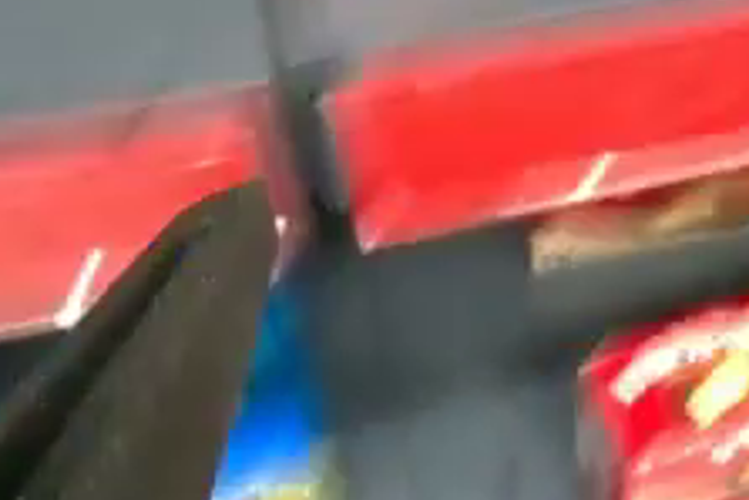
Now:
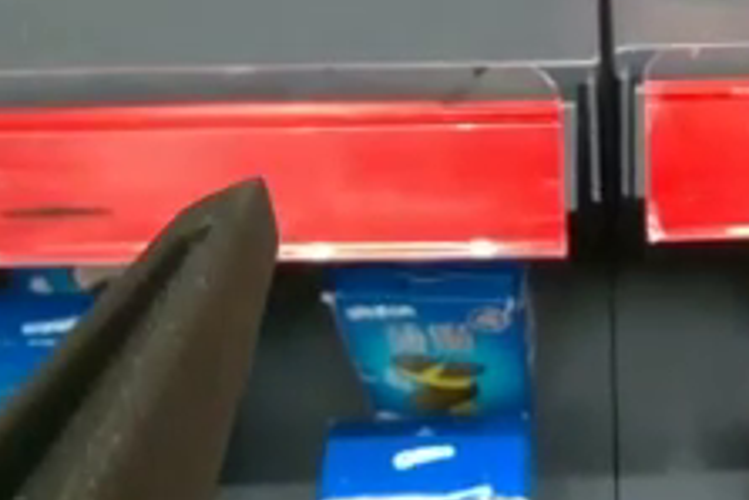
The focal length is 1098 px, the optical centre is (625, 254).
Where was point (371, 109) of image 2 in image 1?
[26, 173]
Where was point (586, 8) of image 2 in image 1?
[249, 19]
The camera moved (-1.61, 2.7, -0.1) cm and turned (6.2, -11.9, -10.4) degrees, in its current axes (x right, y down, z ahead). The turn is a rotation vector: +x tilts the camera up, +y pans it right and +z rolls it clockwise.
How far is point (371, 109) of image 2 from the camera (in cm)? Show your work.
In image 1: (26, 173)
Lens distortion: small
With the camera's turn undone = (26, 173) rotated by (-6.2, 11.9, 10.4) degrees = (308, 216)
Shift in y = 216 - 109 = 107 px
Pixels from centre = 216 - 254 = -38 px
Depth = (focal length * move down - pixels from centre * move ahead) / shift = (1098 * 2.7 - (-38) * (-0.1)) / 107 = (2964.6 - 3.8) / 107 = 2960.8 / 107 = 27.7 cm
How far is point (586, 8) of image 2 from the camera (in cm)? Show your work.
In image 1: (249, 19)
Lens distortion: small
With the camera's turn undone = (249, 19) rotated by (-6.2, 11.9, 10.4) degrees = (528, 108)
Shift in y = 108 - 8 = 100 px
Pixels from centre = 108 - 254 = -146 px
Depth = (focal length * move down - pixels from centre * move ahead) / shift = (1098 * 2.7 - (-146) * (-0.1)) / 100 = (2964.6 - 14.6) / 100 = 2950 / 100 = 29.5 cm
